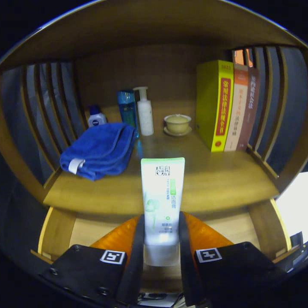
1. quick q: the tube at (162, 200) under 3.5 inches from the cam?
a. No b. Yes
a
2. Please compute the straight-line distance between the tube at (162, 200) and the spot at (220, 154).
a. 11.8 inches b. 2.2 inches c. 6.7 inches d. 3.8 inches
a
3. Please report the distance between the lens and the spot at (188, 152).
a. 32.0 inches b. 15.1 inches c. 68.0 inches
b
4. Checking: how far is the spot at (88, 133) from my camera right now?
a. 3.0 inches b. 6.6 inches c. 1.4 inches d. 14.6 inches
d
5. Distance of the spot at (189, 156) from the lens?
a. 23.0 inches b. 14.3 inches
b
